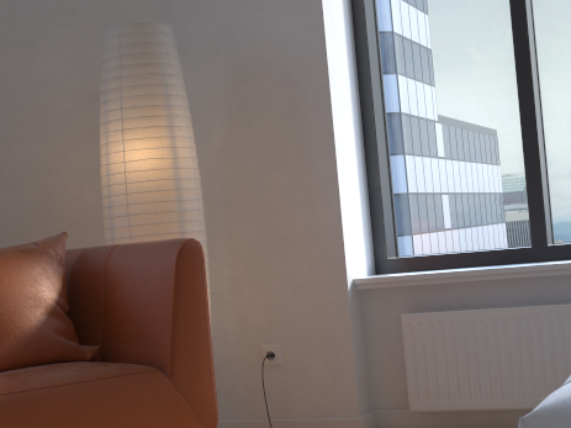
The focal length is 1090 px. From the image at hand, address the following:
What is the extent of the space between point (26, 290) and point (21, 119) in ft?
3.70

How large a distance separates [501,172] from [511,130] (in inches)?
6.5

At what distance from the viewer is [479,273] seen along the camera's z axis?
3.88m

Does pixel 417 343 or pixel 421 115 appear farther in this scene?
pixel 421 115

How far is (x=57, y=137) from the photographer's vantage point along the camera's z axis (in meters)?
4.09

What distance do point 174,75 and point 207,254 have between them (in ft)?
2.07

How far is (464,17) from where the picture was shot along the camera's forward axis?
431cm

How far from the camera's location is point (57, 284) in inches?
127

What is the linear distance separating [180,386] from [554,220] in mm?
1845

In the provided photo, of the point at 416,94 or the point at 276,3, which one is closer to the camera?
the point at 276,3

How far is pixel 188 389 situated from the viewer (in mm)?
2968

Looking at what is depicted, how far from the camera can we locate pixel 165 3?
14.0ft

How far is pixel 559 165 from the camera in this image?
4.17 metres

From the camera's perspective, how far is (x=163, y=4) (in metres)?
4.28

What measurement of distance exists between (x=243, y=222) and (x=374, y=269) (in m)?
0.56

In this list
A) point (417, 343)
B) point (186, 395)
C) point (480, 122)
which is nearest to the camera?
point (186, 395)

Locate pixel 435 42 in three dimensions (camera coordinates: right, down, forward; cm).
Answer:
(60, -68, 435)

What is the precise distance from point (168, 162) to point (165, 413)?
1.06 metres

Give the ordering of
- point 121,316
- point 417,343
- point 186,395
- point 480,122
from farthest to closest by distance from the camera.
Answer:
point 480,122 → point 417,343 → point 121,316 → point 186,395

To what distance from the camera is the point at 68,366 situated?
9.68ft

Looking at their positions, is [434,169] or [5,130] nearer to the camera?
[5,130]

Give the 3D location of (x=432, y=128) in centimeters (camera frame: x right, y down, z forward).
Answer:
(58, -34, 436)

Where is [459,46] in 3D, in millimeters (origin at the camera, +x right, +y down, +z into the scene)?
(684, -659, 4315)
